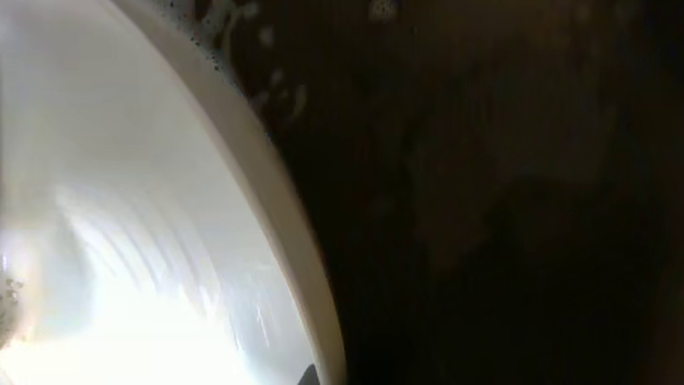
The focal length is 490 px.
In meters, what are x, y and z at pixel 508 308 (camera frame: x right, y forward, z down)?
(0.026, 0.076, 0.018)

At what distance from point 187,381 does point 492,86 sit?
0.099m

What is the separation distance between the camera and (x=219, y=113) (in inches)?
3.71

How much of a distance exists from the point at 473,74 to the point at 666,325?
0.043 metres

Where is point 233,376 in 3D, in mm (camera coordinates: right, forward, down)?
(-25, 111, 42)

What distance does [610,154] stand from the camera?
0.210 ft

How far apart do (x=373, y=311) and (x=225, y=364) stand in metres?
0.043

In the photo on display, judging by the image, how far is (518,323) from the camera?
0.248 feet

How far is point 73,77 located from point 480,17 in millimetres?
91

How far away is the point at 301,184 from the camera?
0.091 m

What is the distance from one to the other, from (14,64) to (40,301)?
0.067 metres

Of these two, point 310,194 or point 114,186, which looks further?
point 114,186

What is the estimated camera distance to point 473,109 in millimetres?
72

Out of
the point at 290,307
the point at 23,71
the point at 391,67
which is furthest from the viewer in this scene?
the point at 23,71

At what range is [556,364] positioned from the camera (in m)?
0.074

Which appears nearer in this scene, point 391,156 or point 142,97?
point 391,156

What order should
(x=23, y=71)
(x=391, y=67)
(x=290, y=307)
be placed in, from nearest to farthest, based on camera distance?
1. (x=391, y=67)
2. (x=290, y=307)
3. (x=23, y=71)

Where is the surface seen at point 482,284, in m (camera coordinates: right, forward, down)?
(0.022, 0.077, 0.015)

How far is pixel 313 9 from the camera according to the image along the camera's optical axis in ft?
0.268

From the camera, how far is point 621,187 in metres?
0.064

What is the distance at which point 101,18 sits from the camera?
103mm

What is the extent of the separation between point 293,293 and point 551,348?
46mm
